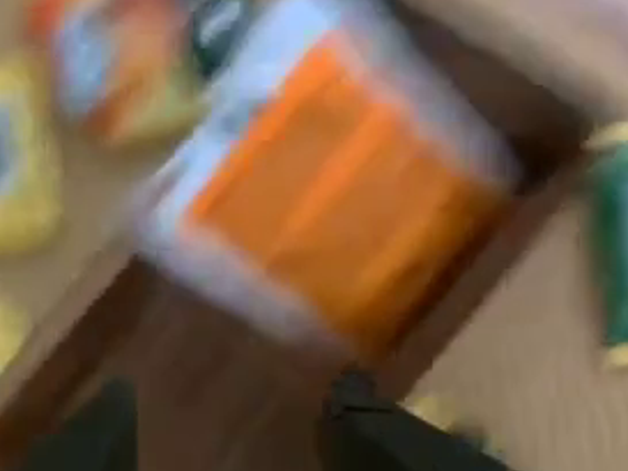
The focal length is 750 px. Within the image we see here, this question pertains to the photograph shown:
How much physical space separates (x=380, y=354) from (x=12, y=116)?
0.141m

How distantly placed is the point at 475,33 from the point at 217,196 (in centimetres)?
10.2

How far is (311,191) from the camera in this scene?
0.190 metres

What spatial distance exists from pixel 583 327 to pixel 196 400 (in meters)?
0.109

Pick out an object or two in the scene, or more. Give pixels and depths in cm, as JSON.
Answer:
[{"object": "orange tea bag", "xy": [343, 173], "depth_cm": 19.3}]

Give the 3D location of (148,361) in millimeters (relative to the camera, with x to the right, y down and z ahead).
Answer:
(-50, 38, 220)

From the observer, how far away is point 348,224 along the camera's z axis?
0.196 m

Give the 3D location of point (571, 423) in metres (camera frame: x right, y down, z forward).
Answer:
(0.068, 0.051, 0.215)

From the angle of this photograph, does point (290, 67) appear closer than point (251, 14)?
Yes

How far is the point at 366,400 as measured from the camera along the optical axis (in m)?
0.097

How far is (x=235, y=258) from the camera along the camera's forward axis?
186 mm

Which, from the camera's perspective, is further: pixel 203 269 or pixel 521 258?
pixel 521 258

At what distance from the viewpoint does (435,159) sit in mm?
204

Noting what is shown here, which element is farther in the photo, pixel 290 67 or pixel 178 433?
pixel 178 433

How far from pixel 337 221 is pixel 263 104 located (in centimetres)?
3.5

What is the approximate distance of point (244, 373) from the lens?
0.218 meters

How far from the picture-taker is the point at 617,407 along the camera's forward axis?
0.215m

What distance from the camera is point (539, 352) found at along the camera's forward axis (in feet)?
0.718
